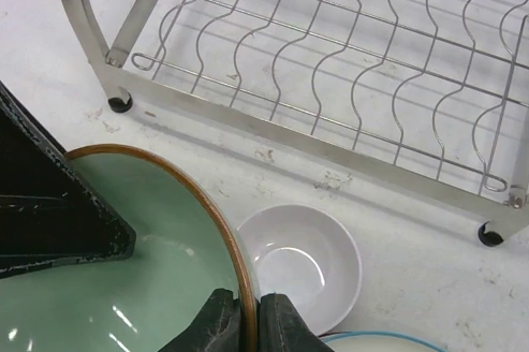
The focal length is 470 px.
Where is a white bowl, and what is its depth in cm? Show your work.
Pixel: (300, 247)
Edge pixels: (248, 219), (355, 299)
Span in the image = √((355 − 248)² + (299 − 219)²) = 134 px
Actual span ≈ 11.2 cm
Depth = focal length × actual span ÷ span in the image = 470 × 11.2 ÷ 134 = 39.3 cm
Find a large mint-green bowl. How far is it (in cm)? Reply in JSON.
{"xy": [79, 320], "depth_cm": 19.1}
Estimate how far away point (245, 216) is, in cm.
43.3
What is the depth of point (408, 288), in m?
0.417
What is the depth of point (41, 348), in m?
0.187
